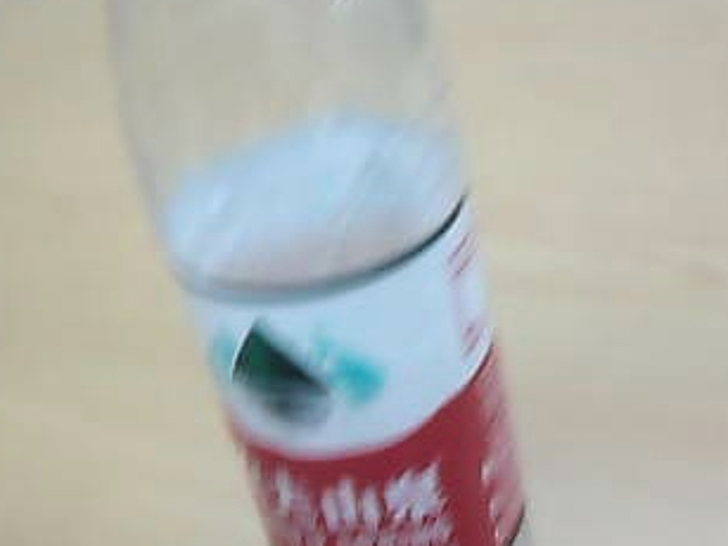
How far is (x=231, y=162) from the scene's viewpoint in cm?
18.1

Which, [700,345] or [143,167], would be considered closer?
[143,167]

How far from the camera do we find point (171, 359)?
39.1cm

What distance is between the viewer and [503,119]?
0.494 meters

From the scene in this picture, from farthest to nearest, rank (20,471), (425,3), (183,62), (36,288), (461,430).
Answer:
(425,3), (36,288), (20,471), (461,430), (183,62)

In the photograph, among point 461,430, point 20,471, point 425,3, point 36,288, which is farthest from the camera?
point 425,3

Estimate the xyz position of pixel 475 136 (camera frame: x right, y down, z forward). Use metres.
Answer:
(0.049, -0.061, 0.486)

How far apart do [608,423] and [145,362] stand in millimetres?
165

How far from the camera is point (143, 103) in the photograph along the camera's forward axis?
0.179m

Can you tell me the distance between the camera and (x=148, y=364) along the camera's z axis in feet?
1.283

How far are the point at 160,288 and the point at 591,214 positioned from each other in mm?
171

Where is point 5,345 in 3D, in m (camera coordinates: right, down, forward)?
(-0.142, 0.029, 0.418)

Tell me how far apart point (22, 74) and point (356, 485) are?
1.747ft

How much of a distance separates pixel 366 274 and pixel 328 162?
21mm

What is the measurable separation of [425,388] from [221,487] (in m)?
0.145

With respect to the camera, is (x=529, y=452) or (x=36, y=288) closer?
(x=529, y=452)

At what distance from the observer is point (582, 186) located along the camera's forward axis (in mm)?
437

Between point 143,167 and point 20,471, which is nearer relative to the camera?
point 143,167

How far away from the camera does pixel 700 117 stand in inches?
18.23

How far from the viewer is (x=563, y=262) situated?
0.397m

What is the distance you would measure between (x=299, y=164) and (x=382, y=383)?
0.148 feet

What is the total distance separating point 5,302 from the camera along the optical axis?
44.5 cm

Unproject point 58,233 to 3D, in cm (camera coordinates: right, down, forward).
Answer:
(-14.1, -1.8, 48.7)
